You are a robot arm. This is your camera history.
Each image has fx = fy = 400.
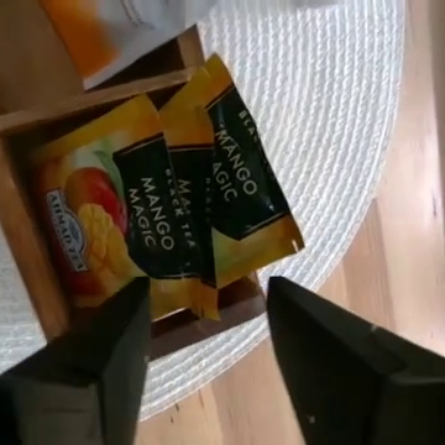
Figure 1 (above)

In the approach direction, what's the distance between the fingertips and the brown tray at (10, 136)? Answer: ~3.3 cm
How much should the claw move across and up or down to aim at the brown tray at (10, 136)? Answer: left: 6.5 cm, up: 3.7 cm
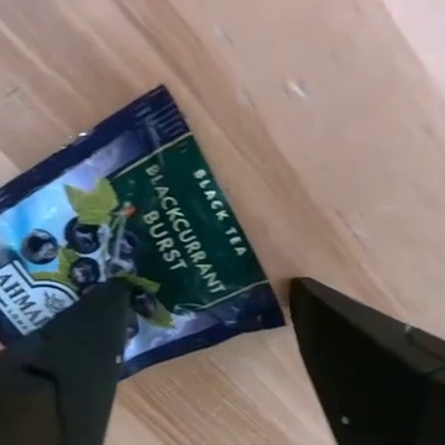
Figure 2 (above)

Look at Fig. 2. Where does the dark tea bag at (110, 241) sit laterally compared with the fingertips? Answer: left: 2.9 cm
